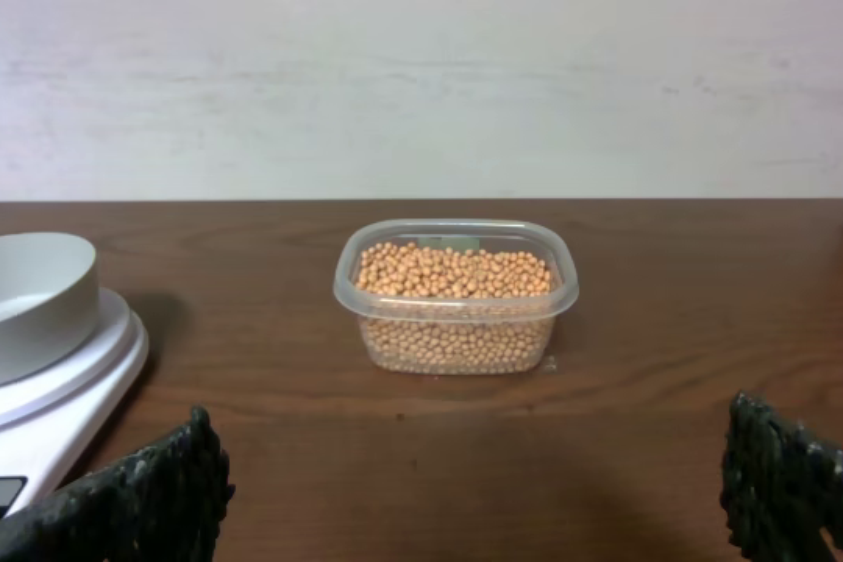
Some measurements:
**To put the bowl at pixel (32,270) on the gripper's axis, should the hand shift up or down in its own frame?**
Shift down.

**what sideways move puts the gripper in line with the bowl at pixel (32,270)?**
It comes to 28.0 centimetres left.

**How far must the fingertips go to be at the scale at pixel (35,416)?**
Something like 29.9 centimetres.

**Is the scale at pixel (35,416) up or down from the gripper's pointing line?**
Shift down.

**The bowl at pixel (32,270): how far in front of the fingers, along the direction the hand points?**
About 22.3 centimetres.

